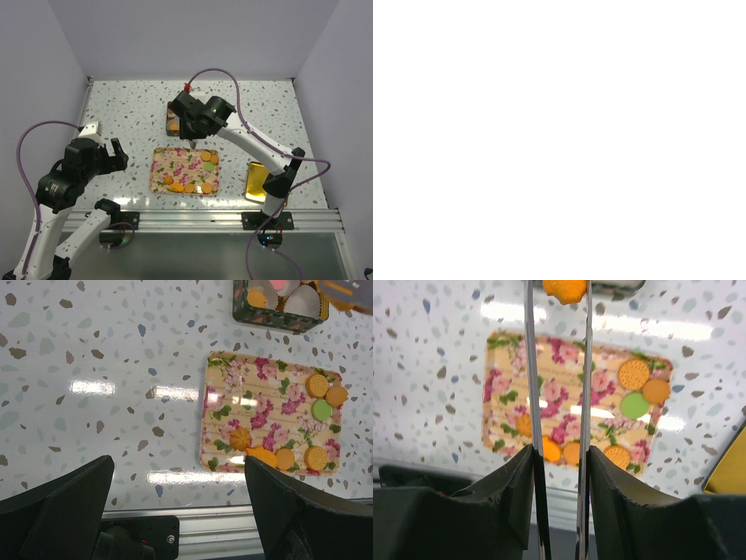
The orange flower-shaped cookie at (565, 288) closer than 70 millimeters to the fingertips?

no

